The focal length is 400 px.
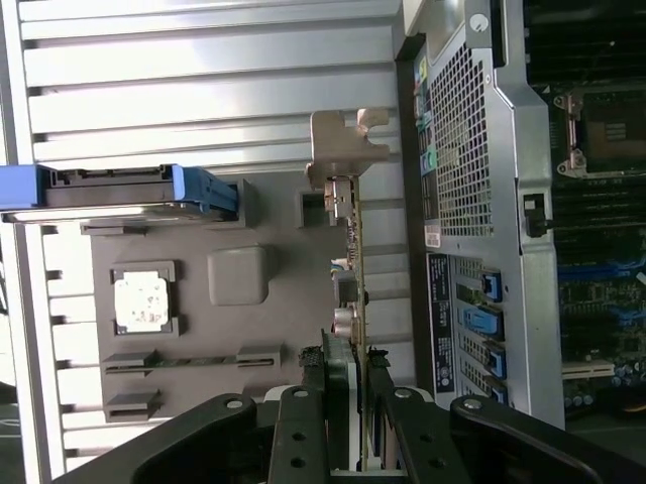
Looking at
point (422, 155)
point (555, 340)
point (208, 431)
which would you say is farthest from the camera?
point (422, 155)

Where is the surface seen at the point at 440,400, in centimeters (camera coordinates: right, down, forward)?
(10.1, 13.1, 33.6)

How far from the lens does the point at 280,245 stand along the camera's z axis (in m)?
0.344

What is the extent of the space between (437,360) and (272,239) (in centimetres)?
17.5

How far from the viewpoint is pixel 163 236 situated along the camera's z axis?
0.340 meters

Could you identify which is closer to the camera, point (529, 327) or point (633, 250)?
point (529, 327)

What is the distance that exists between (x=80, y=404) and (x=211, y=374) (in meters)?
0.126

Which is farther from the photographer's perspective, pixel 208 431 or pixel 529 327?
pixel 529 327

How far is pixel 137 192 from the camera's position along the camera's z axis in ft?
0.626

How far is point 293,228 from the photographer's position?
1.128 feet

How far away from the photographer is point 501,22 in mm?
194

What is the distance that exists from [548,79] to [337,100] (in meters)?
0.175

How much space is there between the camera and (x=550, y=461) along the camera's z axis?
81 mm

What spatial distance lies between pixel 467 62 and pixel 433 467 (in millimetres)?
216

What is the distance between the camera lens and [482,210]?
0.715 ft

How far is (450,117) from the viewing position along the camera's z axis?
0.850 ft

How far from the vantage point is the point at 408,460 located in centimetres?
7.7

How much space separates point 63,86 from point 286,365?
0.312 metres

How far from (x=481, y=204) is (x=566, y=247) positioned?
0.164m

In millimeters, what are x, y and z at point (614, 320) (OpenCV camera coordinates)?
(249, 62, 334)

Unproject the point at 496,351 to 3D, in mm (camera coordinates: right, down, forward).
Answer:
(92, 55, 209)

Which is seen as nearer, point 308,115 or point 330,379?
point 330,379

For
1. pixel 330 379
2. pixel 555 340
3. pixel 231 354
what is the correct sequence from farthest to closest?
1. pixel 231 354
2. pixel 555 340
3. pixel 330 379
